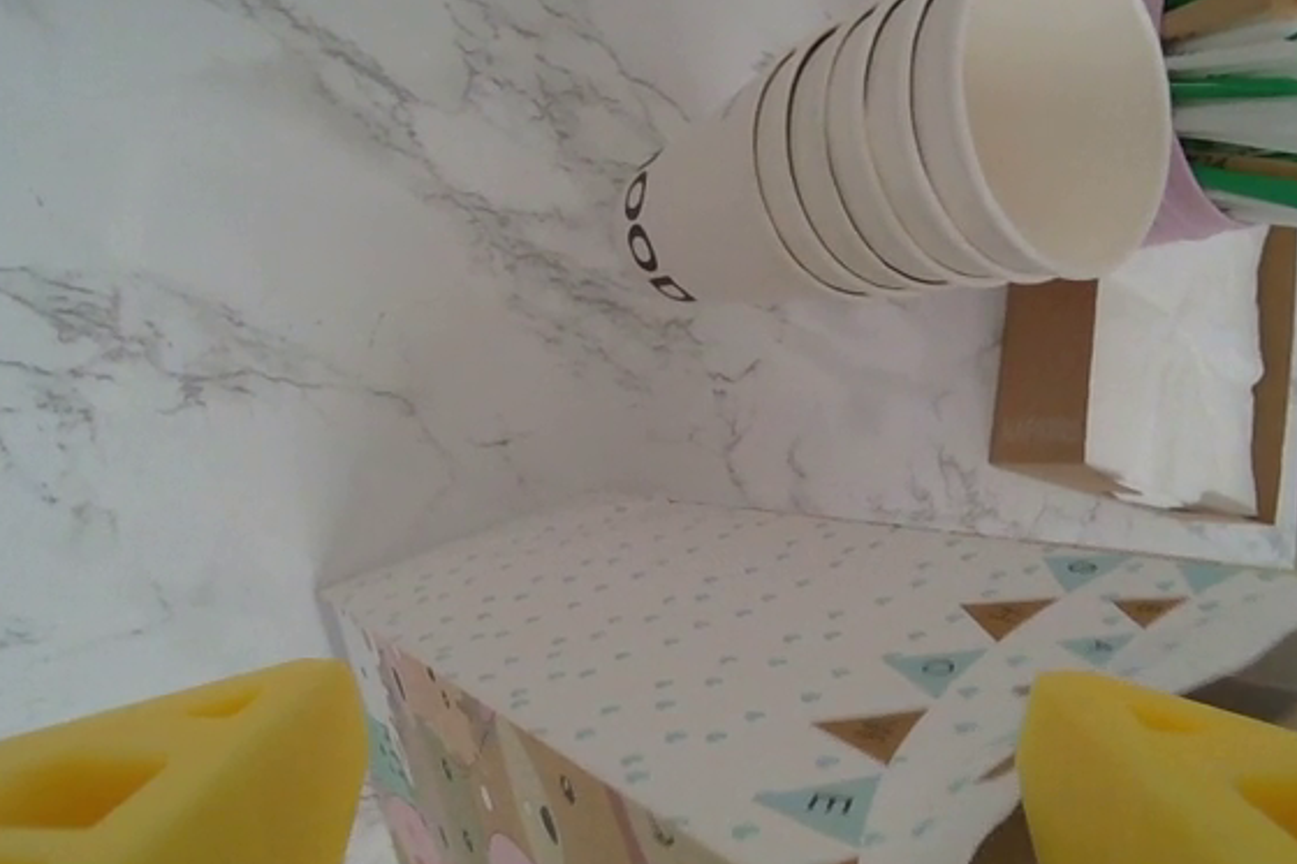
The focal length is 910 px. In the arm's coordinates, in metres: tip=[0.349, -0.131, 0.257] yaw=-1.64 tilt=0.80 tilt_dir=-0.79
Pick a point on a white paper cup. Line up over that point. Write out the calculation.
White paper cup: at (1041, 75)
Spot straight below the gripper: (278, 555)
Error right in the image: about 0.166 m
Error up in the image: about 0.143 m
Image right, in the arm's axes = (cos(yaw), sin(yaw)) = (cos(-1.64), sin(-1.64)) = (-0.069, -0.998)
Image up, in the arm's axes = (-sin(yaw), cos(yaw)) = (0.998, -0.069)
Move = error right * image right + error up * image up = 0.166 * (-0.069, -0.998) + 0.143 * (0.998, -0.069) = (0.131, -0.176) m
New position = tip + move = (0.349, -0.131) + (0.131, -0.176) = (0.480, -0.307) m
Distance to move = sqrt(0.131^2 + (-0.176)^2) = 0.219 m
Lined up before moving (within 0.02 m)? 0.219 >= 0.02, so no
